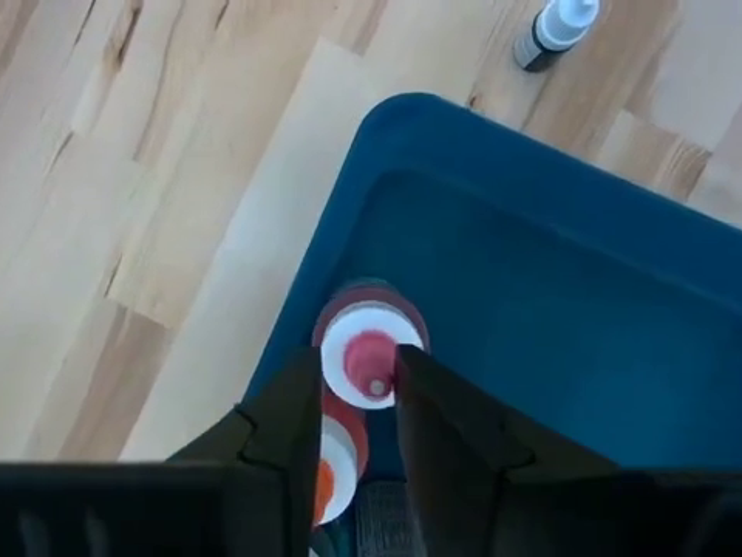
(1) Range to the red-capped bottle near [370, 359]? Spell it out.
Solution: Twelve centimetres
